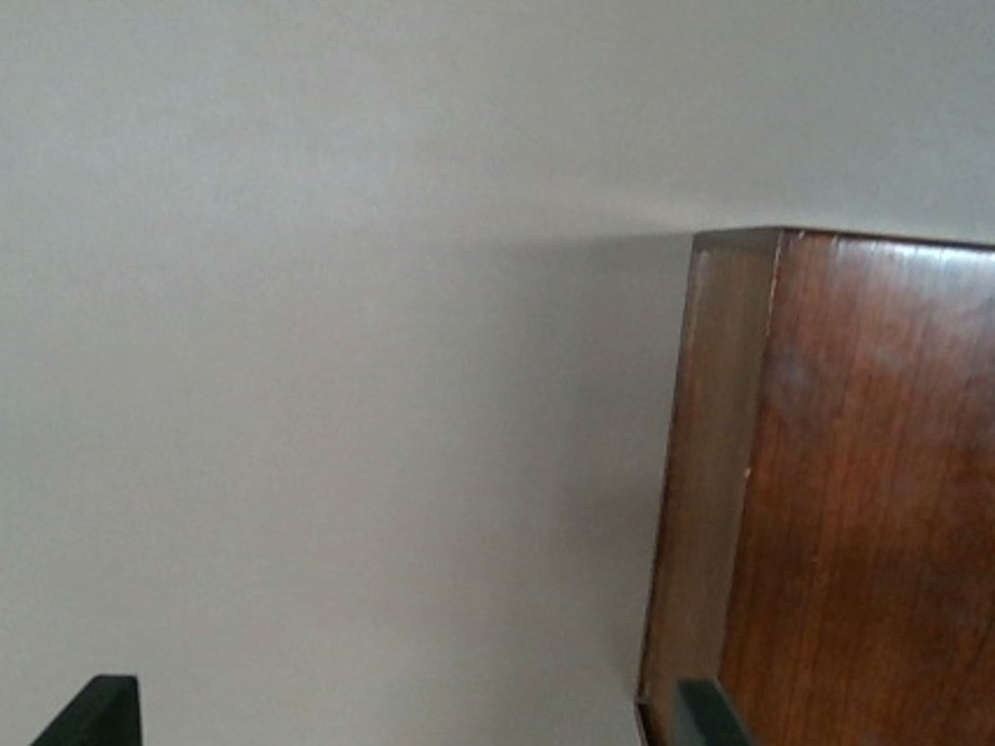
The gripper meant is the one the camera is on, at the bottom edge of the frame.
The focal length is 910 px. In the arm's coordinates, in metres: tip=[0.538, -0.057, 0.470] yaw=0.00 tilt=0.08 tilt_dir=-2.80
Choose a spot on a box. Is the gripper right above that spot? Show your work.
Box: at (965, 562)
Where the gripper would land: (497, 396)
Error right in the image ≈ 0.224 m
Error up in the image ≈ -0.053 m
Image right, in the arm's axes = (cos(yaw), sin(yaw)) = (cos(0.00), sin(0.00)) = (1.000, 0.000)
Image up, in the arm's axes = (-sin(yaw), cos(yaw)) = (0.000, 1.000)
Move = error right × image right + error up × image up = 0.224 × (1.000, 0.000) + (-0.053) × (0.000, 1.000) = (0.224, -0.053) m
New position = tip + move = (0.538, -0.057) + (0.224, -0.053) = (0.762, -0.110) m
Length of the move = √(0.224² + (-0.053)²) = 0.230 m
Lined up (within 0.02 m)? 0.230 ≥ 0.02, so no
